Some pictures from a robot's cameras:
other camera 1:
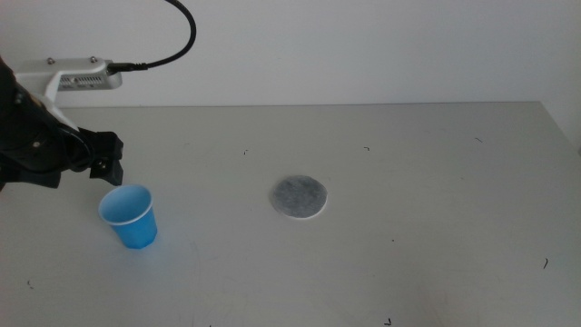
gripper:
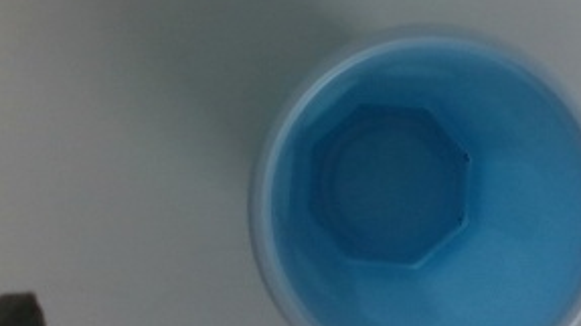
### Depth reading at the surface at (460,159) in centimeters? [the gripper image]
25.8

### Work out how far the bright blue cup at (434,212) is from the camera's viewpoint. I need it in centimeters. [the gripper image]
25.9

